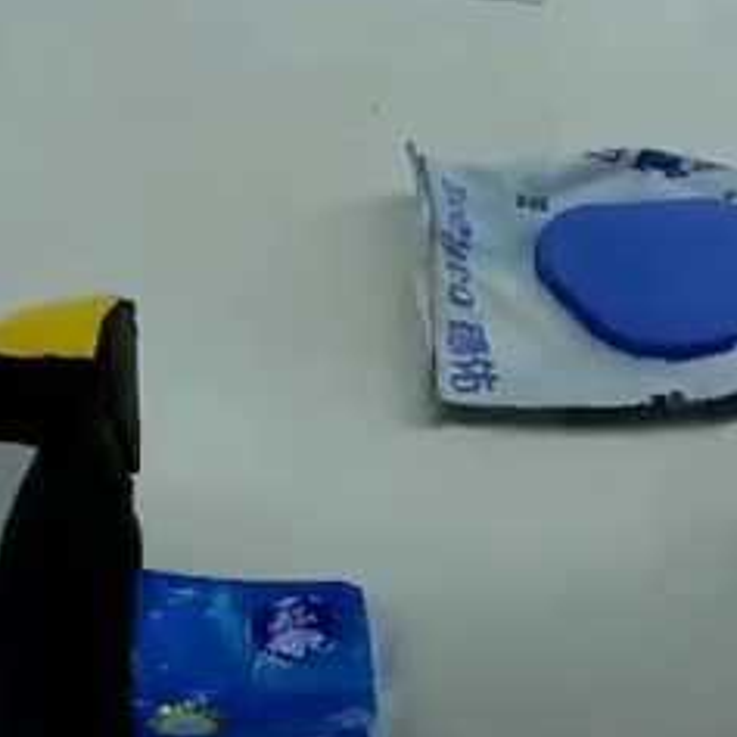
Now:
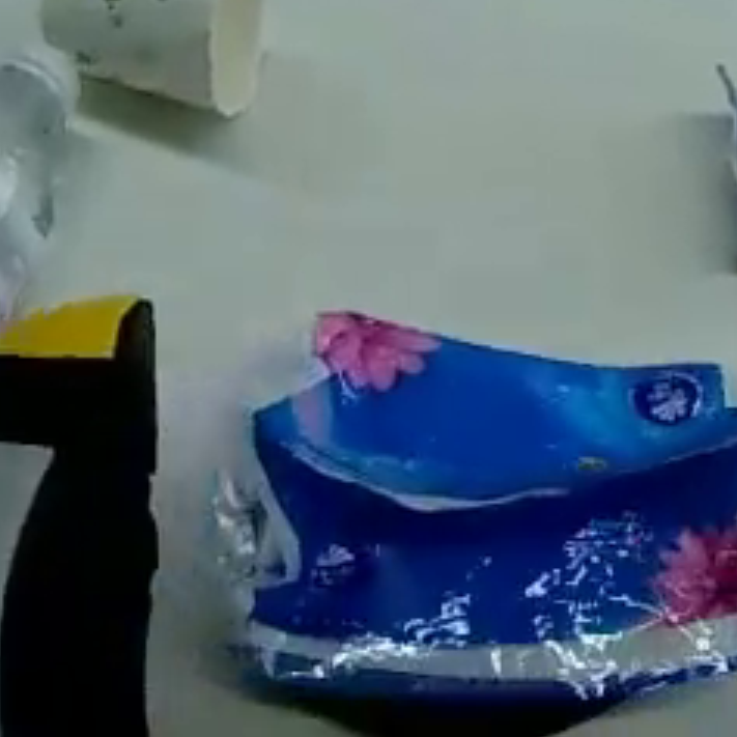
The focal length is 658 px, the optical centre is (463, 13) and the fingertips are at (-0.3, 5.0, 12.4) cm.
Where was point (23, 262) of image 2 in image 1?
out of view
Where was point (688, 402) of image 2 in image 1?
[322, 634]
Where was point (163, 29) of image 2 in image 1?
out of view
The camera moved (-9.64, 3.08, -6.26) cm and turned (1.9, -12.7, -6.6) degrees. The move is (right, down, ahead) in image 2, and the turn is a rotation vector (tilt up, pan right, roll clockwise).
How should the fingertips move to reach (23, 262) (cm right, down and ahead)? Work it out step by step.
In image 1: out of view, so can't triangulate
Depth by eye ≈ 15.7 cm
Right of the camera ≈ -13.4 cm
Down from the camera ≈ 7.6 cm
Offset = (right, down, depth) − fingertips = (-13.4, 7.6, 15.7) − (-0.3, 5.0, 12.4) = (-13.1, 2.6, 3.3) cm
Between the fingers? no
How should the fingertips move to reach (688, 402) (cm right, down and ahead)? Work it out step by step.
In image 1: (322, 634)
Lens distortion: too large to triangulate
Depth by eye ≈ 16.5 cm
Right of the camera ≈ 6.8 cm
Down from the camera ≈ 11.7 cm
Offset = (right, down, depth) − fingertips = (6.8, 11.7, 16.5) − (-0.3, 5.0, 12.4) = (7.1, 6.7, 4.1) cm
Between the fingers? no
